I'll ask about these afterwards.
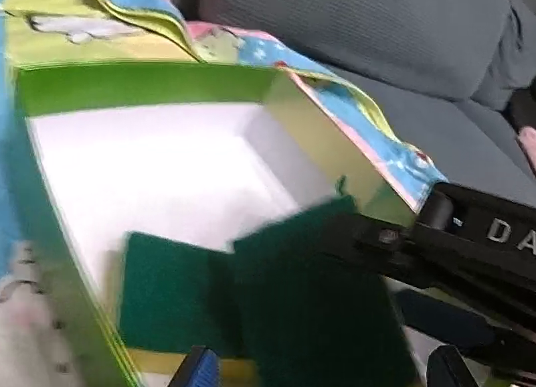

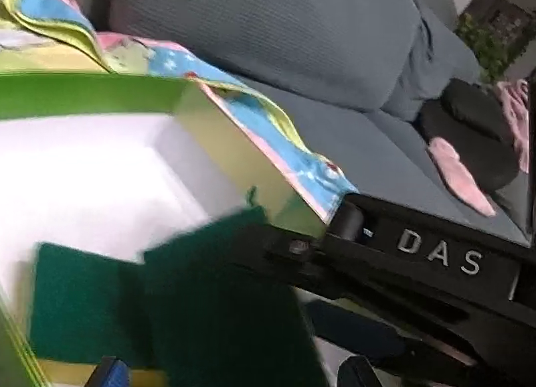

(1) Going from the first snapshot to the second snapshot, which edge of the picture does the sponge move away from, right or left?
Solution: right
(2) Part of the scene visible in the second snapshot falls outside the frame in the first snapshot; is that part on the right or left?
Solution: right
